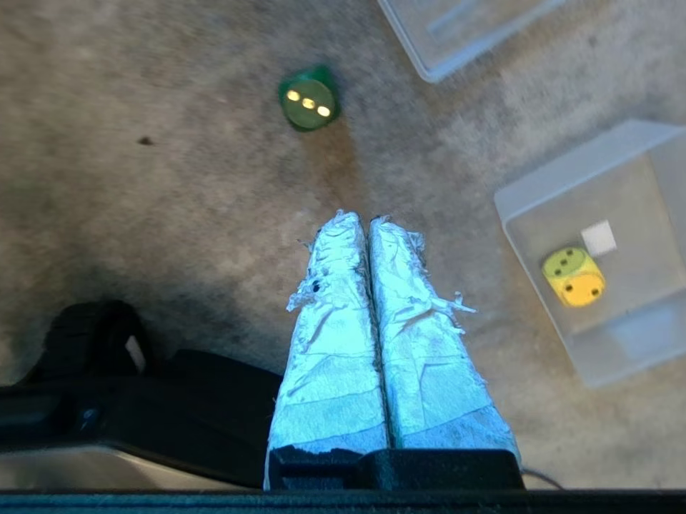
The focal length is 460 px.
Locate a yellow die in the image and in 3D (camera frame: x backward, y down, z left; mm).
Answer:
(574, 276), at (-501, 21, -248)

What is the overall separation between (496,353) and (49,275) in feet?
1.93

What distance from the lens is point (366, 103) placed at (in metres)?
0.46

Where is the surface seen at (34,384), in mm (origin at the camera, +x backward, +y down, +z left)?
(-428, 124, 299)

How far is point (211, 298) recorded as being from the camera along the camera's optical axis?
57.8cm

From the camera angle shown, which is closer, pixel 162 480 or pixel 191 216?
pixel 162 480

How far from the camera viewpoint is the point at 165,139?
480 mm

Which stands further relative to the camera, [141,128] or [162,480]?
[141,128]

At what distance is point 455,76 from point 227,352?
443 millimetres

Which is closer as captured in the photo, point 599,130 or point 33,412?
point 33,412

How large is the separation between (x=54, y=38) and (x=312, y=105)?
264mm

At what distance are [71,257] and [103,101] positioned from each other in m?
0.20

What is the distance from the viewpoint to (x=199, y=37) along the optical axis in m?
0.43

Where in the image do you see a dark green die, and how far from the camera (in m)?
(308,98), 0.410 m

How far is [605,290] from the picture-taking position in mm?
572

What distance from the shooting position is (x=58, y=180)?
19.75 inches

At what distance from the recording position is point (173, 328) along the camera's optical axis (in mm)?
602

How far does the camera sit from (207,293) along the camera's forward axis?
575mm

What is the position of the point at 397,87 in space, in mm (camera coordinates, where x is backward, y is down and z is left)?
(-455, -168, -53)
